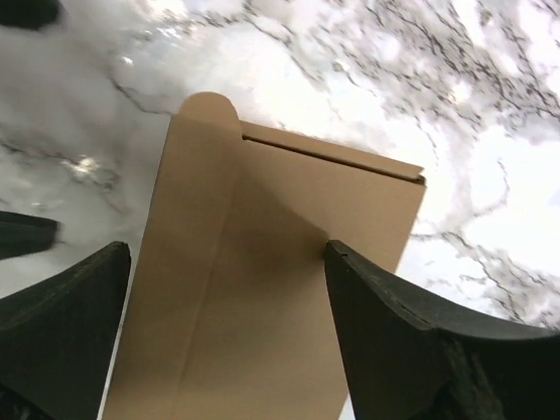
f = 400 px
Measured from the fingertips, the box near (x=229, y=352) is 4.0 cm away.
